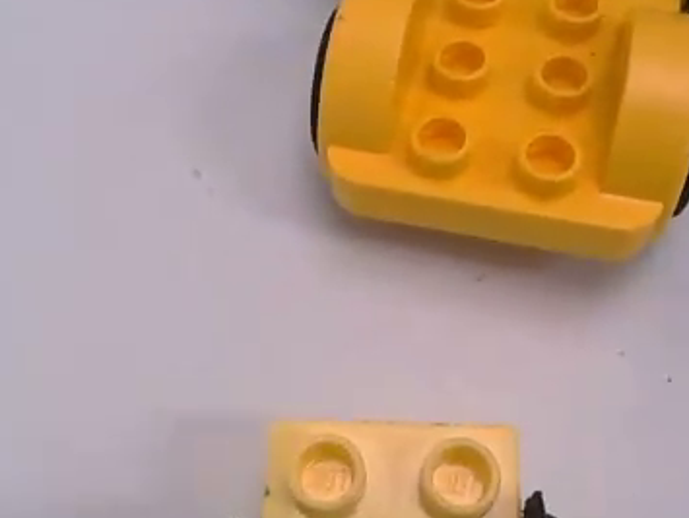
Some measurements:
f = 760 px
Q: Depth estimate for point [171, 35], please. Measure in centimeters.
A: Approx. 15.9 cm
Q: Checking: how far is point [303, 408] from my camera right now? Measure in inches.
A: Approx. 4.7 in
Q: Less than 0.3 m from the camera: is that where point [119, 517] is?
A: Yes
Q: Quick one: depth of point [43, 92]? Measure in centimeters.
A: Approx. 15.2 cm
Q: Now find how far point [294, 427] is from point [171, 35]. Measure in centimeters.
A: Approx. 9.9 cm
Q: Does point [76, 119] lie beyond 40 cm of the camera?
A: No
